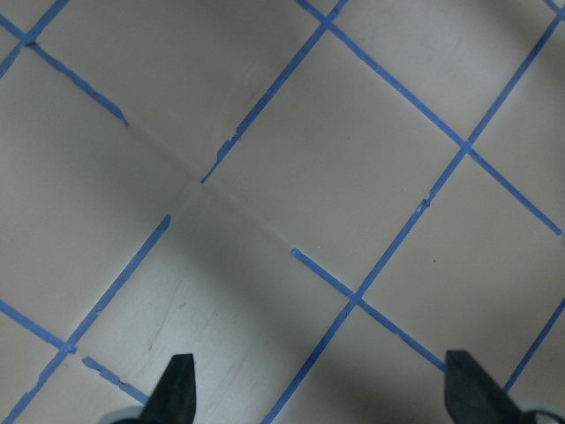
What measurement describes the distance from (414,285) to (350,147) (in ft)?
0.637

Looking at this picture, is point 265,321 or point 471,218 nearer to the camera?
point 265,321

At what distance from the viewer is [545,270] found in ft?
1.821

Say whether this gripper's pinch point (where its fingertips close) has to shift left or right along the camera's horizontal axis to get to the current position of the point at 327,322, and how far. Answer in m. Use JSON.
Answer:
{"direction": "right", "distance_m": 0.039}

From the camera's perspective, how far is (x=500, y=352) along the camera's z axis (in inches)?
21.43

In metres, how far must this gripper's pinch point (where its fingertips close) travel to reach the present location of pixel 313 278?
0.341

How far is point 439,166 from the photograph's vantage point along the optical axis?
1.732ft

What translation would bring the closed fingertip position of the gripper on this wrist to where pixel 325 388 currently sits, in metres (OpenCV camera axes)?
(0.037, 0.157, 0.343)

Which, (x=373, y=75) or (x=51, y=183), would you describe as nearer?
(x=51, y=183)

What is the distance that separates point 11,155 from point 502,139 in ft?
1.949

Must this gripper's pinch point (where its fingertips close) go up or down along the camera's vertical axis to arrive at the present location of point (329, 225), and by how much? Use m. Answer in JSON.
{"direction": "up", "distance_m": 0.043}

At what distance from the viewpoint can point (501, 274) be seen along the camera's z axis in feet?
1.786

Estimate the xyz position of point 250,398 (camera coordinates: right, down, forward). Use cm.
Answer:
(-4.1, 22.1, 48.8)

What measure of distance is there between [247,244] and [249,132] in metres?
0.133

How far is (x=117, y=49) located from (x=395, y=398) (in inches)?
21.11

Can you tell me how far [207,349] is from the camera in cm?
47.9

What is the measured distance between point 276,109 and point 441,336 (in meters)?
0.357

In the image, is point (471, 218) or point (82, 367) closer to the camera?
point (82, 367)

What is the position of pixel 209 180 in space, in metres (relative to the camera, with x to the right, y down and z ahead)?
(-0.088, -0.038, 0.477)

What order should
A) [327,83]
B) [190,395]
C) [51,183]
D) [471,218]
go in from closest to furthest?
[190,395]
[51,183]
[327,83]
[471,218]

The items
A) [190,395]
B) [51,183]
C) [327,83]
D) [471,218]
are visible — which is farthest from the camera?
[471,218]

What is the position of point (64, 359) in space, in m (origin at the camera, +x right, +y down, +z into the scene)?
(-0.243, 0.161, 0.451)

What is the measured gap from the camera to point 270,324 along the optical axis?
0.491 m

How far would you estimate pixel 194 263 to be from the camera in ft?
1.559

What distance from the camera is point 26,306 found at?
444 millimetres

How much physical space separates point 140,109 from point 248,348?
0.995ft

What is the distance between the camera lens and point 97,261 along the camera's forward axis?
1.498ft
